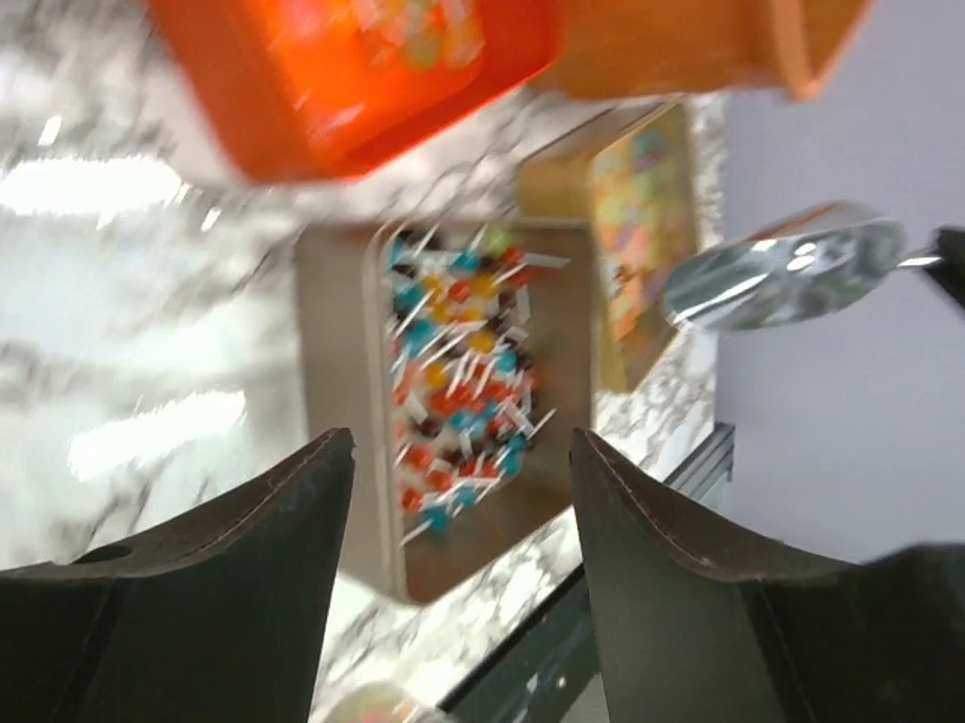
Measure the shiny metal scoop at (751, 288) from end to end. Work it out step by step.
True size ≈ 11.1 cm
Edge pixels: (669, 321), (901, 229)
Size in pixels = √((901 - 669)² + (321 - 229)²) = 250 px
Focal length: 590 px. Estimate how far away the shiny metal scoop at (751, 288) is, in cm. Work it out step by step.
Distance from the camera = focal length · true size / size in pixels = 590 · 11.1 / 250 = 26.2 cm
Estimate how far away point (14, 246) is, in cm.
18.8
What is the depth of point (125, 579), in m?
0.056
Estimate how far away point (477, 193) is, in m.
0.365
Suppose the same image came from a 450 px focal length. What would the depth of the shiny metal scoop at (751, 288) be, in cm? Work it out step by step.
Distance from the camera = focal length · true size / size in pixels = 450 · 11.1 / 250 = 20.0 cm
